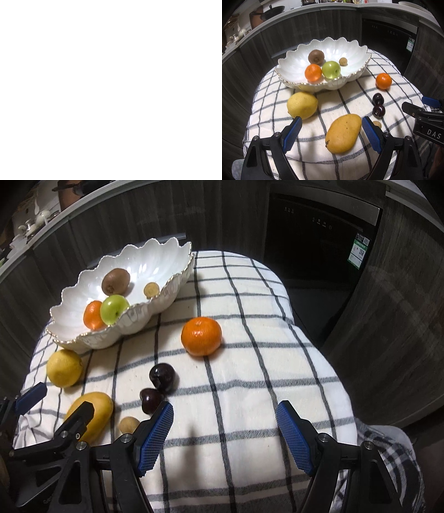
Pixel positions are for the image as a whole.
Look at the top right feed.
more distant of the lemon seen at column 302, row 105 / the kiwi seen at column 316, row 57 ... the kiwi
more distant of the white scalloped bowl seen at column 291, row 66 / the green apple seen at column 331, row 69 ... the white scalloped bowl
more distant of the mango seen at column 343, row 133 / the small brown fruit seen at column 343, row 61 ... the small brown fruit
